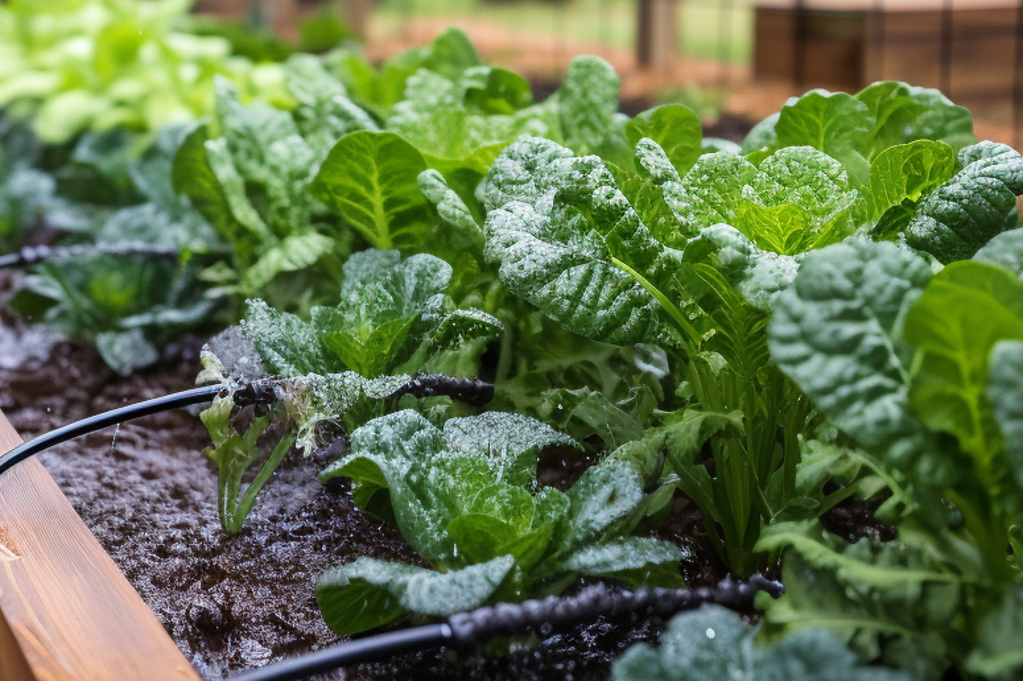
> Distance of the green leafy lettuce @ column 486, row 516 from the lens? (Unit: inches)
48.0 in
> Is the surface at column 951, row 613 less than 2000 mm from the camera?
yes
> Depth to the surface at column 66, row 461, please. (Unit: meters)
1.359 m
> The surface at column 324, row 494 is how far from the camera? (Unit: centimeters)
132.9 cm
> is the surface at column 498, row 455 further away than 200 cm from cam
no
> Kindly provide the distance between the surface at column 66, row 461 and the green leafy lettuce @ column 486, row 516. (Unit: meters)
0.299 m
